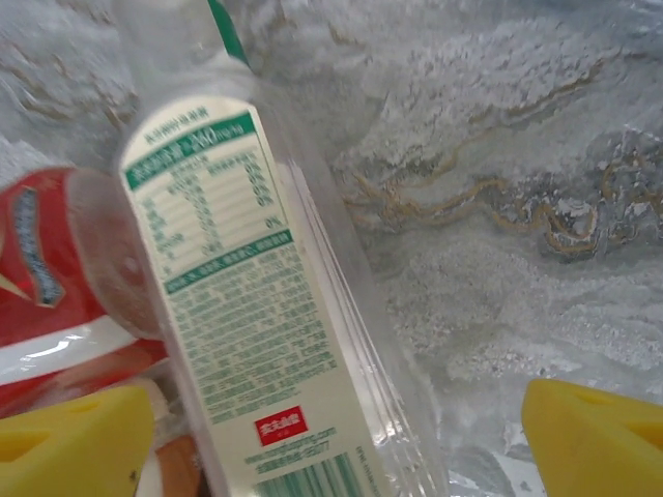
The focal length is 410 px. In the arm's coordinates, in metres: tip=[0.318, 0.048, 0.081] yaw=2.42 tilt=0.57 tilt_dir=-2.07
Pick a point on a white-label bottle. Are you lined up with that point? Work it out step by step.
White-label bottle: at (260, 342)
Where the gripper would land: (339, 398)
Error right in the image ≈ -0.019 m
Error up in the image ≈ 0.014 m
Image right, in the arm's axes = (cos(yaw), sin(yaw)) = (cos(2.42), sin(2.42)) = (-0.751, 0.661)
Image up, in the arm's axes = (-sin(yaw), cos(yaw)) = (-0.661, -0.751)
Move = error right * image right + error up * image up = -0.019 * (-0.751, 0.661) + 0.014 * (-0.661, -0.751) = (0.005, -0.023) m
New position = tip + move = (0.318, 0.048) + (0.005, -0.023) = (0.323, 0.025) m
Distance to move = sqrt(0.005^2 + (-0.023)^2) = 0.024 m
Lined up (within 0.02 m)? 0.024 >= 0.02, so no
